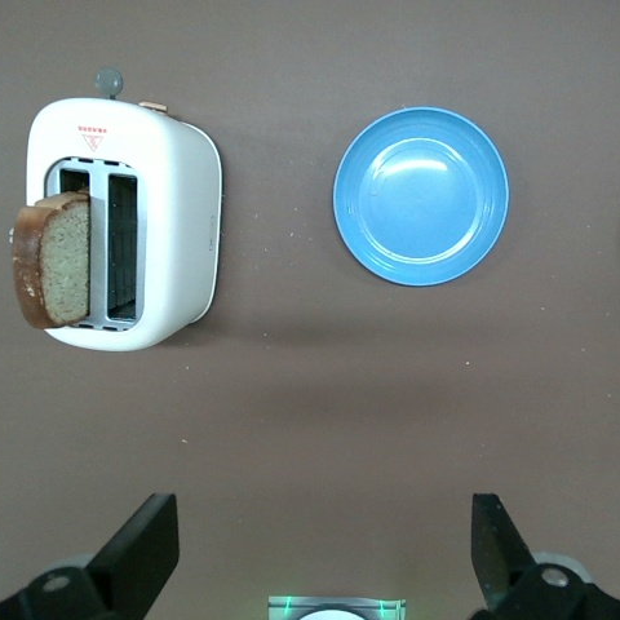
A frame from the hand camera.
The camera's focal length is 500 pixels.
### I'm curious how wide the blue plate seen at (421, 186) is. Give it in centimetres. Leave out the unit.
20

### What's the z-distance of the bread slice seen at (51, 235) from the camera (centimetres)? Leave out the unit.
38

### which of the toaster seen at (149, 167) and the blue plate seen at (421, 186) does the camera see from farther away
blue plate

### Q: distance between the blue plate seen at (421, 186) and the bread slice seen at (51, 235) (centimetres)? Leave out the unit.
38

